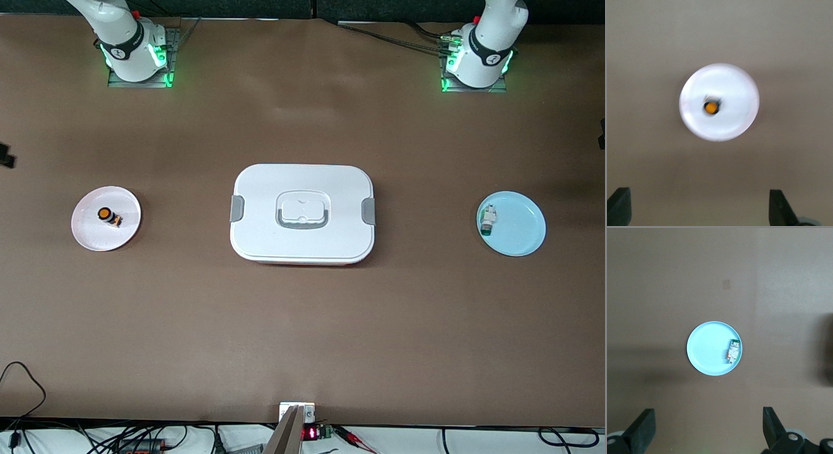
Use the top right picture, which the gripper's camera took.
how far forward must the claw go to be level with the pink plate at <736, 119>
Measure in millimetres. Digits only.
Answer:
426
Left or right: which way must the jaws travel to line up with the pink plate at <736, 119>?
Answer:
right
